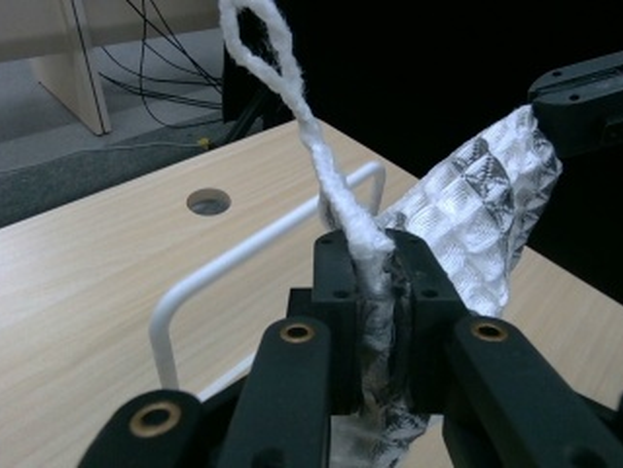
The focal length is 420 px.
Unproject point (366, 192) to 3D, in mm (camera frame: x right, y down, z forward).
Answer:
(71, -53, 534)

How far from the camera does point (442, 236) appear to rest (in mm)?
109

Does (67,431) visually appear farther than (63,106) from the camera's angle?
No

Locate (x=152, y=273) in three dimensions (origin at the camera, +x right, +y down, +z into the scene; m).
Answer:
(-0.149, 0.038, 0.408)

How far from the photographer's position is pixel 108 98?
180.1 centimetres

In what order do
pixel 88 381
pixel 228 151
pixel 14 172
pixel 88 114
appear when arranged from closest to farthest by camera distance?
pixel 88 381 → pixel 228 151 → pixel 14 172 → pixel 88 114

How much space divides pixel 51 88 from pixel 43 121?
0.677 feet

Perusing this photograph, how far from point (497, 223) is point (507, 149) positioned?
0.143 feet

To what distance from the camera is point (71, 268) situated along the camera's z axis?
1.320 ft

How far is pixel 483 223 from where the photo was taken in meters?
0.109

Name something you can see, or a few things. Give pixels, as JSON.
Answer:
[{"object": "white rack", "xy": [242, 258]}]

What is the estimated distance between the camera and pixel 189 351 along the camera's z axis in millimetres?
353

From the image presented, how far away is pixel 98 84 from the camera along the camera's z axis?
1.515m

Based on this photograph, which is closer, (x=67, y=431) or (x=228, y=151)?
(x=67, y=431)

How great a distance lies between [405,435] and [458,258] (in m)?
0.044

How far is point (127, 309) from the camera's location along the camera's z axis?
0.377 meters

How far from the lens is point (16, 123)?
1.609 metres

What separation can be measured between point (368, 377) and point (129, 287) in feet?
1.164
